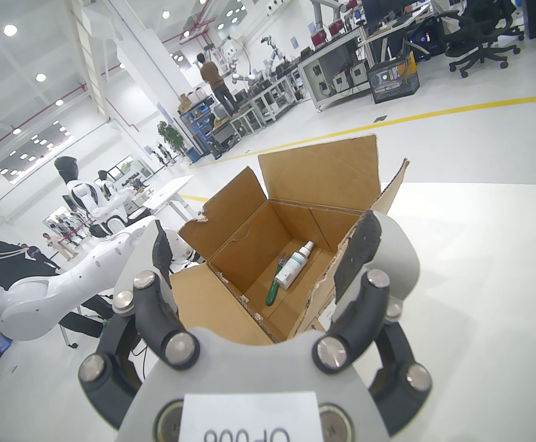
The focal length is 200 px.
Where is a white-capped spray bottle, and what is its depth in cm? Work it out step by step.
Position in the image: (298, 260)
Opposite edges: (279, 285), (311, 241)
Size in the image = √((311 - 279)² + (285 - 241)²) = 54 px
Real size ≈ 14.0 cm
Distance from the camera = focal length × real size / size in the image = 200 × 14.0 / 54 = 51.9 cm
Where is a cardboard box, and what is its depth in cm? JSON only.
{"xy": [320, 188], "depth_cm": 37.2}
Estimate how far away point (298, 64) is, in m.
3.29
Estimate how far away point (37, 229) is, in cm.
487.3
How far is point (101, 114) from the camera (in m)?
5.81
